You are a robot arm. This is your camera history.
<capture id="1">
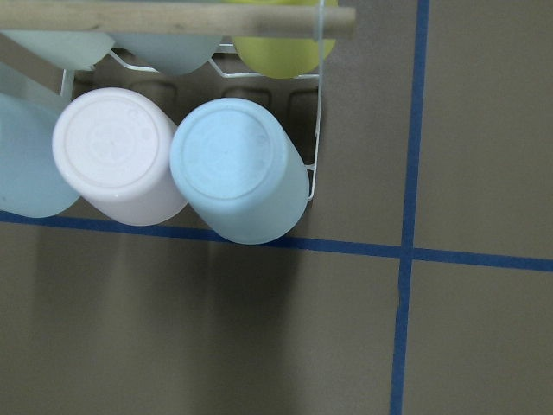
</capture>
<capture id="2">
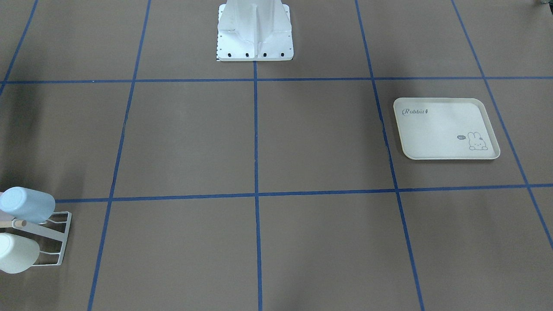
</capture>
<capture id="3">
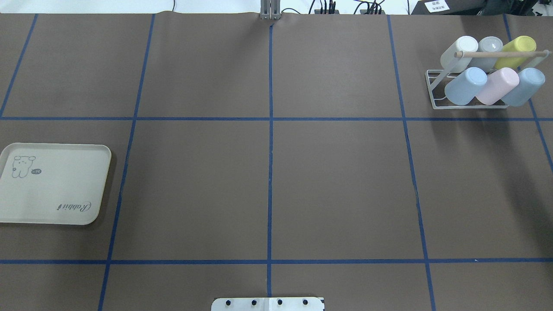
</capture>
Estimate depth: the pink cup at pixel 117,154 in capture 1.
About 19.2 cm.
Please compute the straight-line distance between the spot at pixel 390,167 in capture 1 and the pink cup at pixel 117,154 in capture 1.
About 22.9 cm.
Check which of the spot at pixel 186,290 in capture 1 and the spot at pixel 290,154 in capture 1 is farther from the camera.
The spot at pixel 186,290 in capture 1.
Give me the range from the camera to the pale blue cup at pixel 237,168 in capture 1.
About 18.5 cm.
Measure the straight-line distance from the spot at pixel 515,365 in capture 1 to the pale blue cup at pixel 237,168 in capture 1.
About 28.6 cm.
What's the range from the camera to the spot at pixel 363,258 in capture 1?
About 33.5 cm.
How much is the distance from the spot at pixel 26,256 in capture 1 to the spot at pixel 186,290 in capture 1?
About 14.8 cm.
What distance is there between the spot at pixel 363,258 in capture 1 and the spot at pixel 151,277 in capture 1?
About 18.2 cm.
